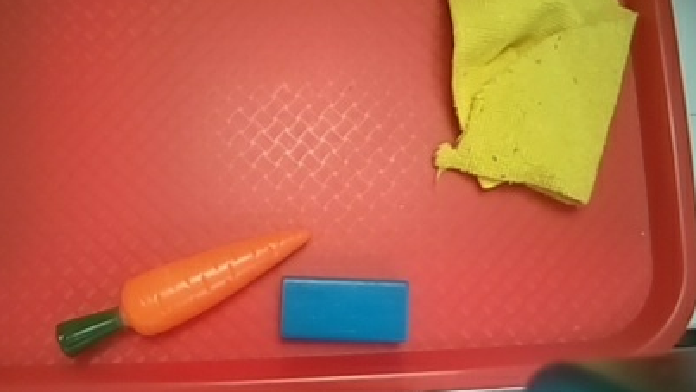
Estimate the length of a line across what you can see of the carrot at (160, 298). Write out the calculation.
Physical size: about 12.6 cm
Edge pixels: (57, 340), (306, 241)
Apparent size = sqrt((306 - 57)^2 + (340 - 241)^2) = 268 px
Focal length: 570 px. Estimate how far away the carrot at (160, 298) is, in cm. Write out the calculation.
Depth = focal length * physical size / apparent size = 570 * 12.6 / 268 = 26.8 cm
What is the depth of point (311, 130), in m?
0.292
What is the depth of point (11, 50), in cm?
29.3
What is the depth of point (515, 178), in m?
0.284
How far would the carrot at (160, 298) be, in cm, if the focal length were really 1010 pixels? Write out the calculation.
Depth = focal length * physical size / apparent size = 1010 * 12.6 / 268 = 47.5 cm
